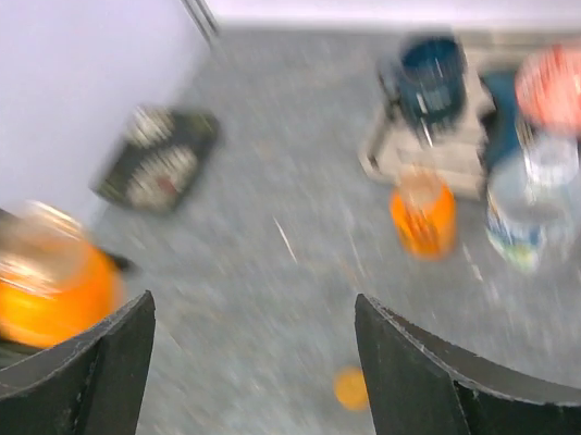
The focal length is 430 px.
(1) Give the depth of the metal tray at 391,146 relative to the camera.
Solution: Approximately 56.4 cm.
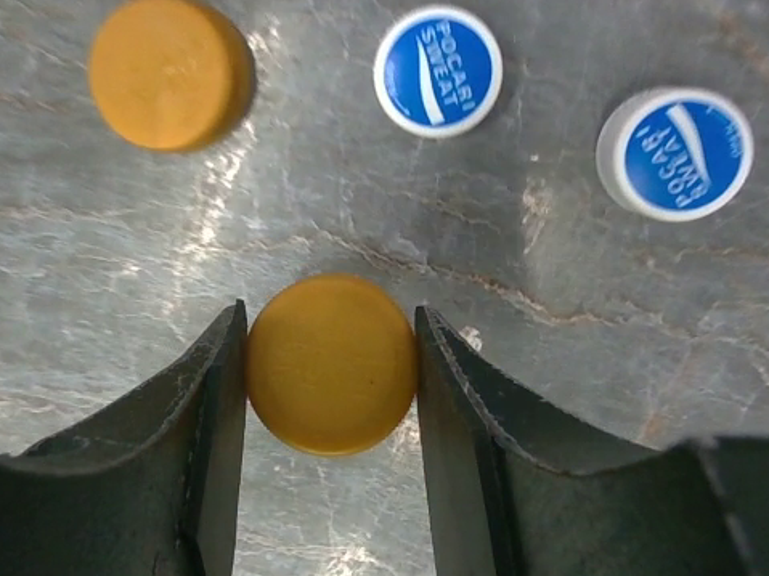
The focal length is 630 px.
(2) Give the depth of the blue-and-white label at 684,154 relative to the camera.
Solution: Approximately 13.7 cm.
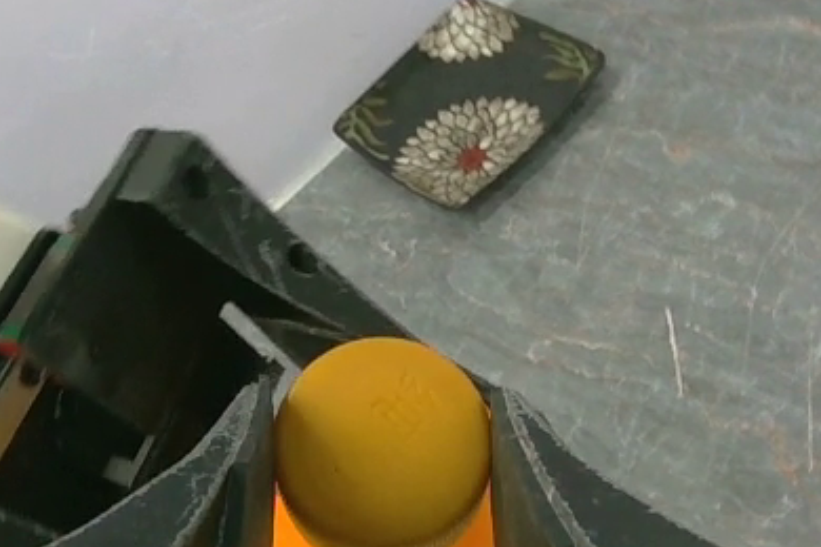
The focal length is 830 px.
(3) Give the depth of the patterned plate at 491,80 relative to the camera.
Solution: Approximately 74.0 cm.
